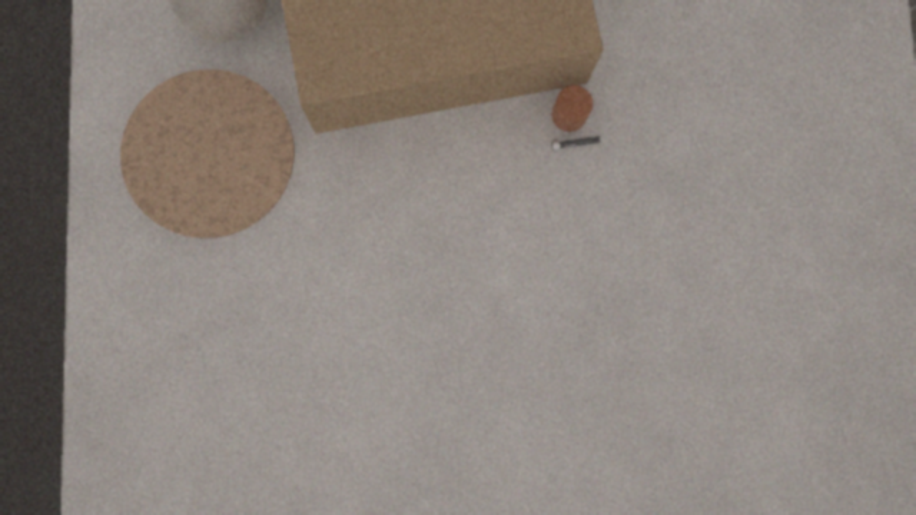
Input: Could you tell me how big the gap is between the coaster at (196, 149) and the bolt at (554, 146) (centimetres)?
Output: 15.4
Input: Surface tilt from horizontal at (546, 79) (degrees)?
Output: 90
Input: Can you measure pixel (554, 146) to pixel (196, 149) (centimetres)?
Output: 21.3
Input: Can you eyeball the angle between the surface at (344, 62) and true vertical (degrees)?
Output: 90
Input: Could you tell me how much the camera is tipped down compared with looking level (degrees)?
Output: 82
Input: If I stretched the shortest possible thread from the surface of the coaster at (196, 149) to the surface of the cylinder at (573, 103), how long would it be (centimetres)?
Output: 15.6
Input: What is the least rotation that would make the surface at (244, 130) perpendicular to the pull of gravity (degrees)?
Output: 0
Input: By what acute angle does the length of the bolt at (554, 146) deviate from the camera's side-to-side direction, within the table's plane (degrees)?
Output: 8
